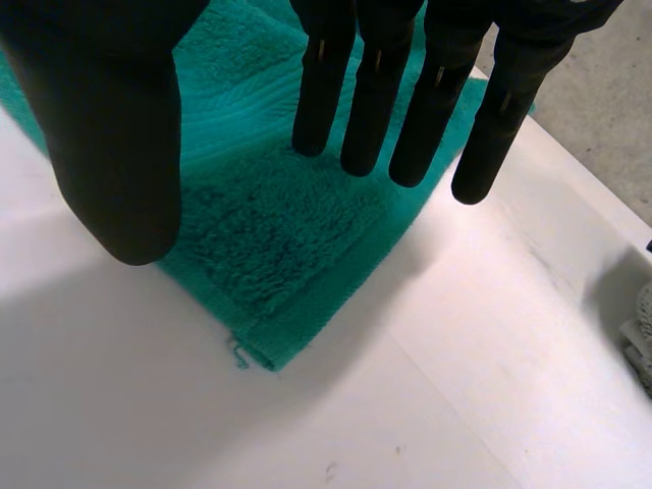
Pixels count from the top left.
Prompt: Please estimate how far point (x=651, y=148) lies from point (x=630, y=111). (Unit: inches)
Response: 2.1 in.

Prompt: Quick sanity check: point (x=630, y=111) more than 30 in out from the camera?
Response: No.

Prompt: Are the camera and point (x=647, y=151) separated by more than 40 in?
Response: No.

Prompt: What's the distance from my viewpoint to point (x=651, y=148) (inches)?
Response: 19.9 in.

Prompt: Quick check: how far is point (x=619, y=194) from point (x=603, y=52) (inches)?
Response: 7.2 in.

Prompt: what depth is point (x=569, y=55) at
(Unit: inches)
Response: 20.5 in.

